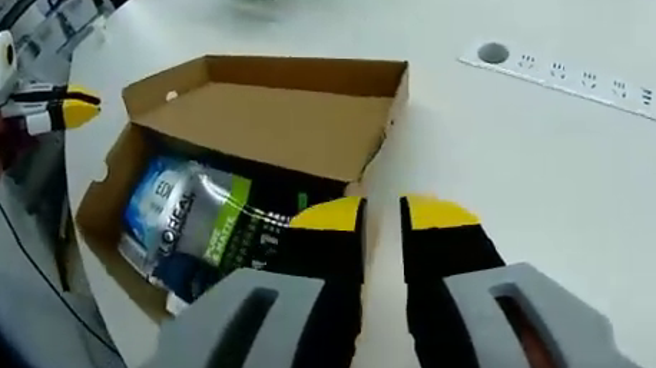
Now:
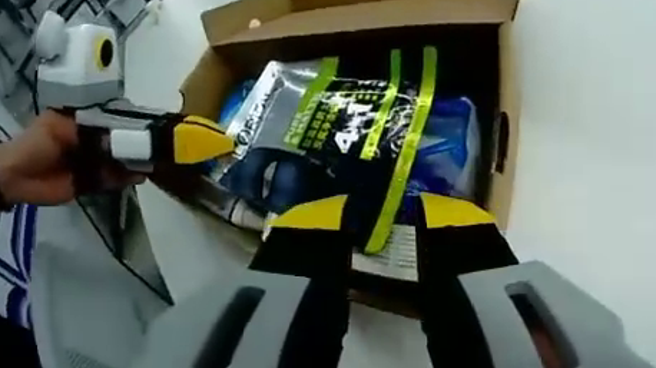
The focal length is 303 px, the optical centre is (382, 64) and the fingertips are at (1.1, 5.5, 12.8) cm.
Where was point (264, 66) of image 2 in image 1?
[174, 150]
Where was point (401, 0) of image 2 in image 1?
[301, 93]
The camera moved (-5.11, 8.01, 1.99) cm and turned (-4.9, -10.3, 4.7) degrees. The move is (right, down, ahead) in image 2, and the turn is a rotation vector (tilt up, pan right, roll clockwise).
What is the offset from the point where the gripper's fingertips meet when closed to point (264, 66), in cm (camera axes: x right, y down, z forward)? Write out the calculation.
Match in image 1: (174, 150)
Lens distortion: too large to triangulate
Depth ≈ 27.4 cm
Right of the camera ≈ -11.3 cm
Down from the camera ≈ 0.2 cm
From the fingertips = (right, down, depth) − fingertips = (-11.3, 0.2, 27.4) − (1.1, 5.5, 12.8) = (-12.4, -5.3, 14.6) cm
Is that point where the fingertips would close? no
